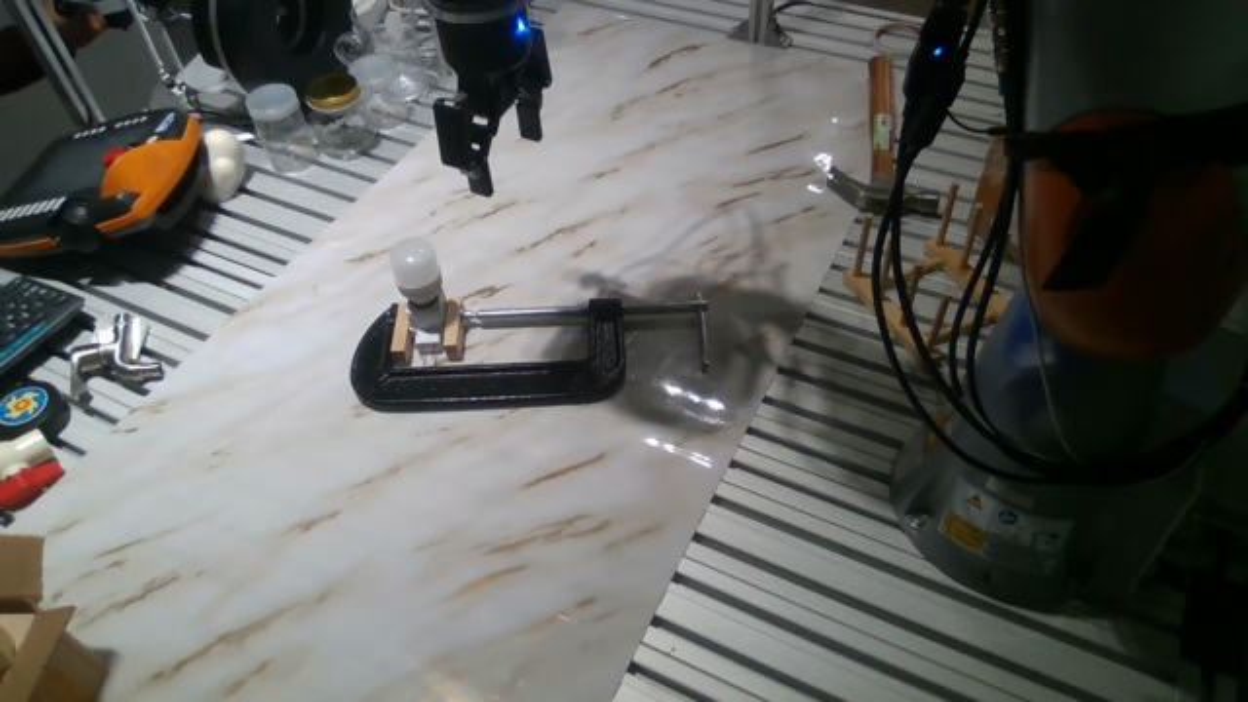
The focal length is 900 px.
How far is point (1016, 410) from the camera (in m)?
0.664
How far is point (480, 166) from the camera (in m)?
0.777
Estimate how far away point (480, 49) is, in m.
0.704
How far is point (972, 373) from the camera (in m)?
0.704
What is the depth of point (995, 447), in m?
0.679
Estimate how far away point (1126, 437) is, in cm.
64.0
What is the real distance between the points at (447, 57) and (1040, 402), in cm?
53.0
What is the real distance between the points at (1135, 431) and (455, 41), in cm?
58.5
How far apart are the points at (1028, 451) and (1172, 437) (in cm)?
10.1
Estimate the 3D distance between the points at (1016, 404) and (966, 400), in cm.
4.5
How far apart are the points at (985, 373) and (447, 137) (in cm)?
46.7
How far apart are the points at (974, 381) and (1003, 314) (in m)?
0.056
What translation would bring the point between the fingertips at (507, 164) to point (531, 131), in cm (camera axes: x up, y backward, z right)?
3.5, -1.8, 2.0
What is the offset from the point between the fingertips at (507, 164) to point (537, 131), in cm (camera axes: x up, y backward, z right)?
3.4, -1.4, 2.6
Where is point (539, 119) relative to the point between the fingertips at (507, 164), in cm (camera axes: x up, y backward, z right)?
4.3, -0.5, 2.8
